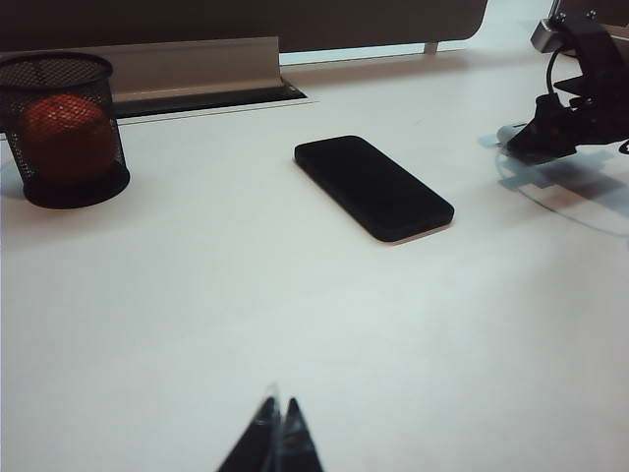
1. Compared with the jaws, is the phone on the left or the right?
right
2. how far ahead of the gripper tips is the orange ball along its axis
(Unit: inches) Digits only.
10.2
3. Left or right of the gripper: the orange ball?
left
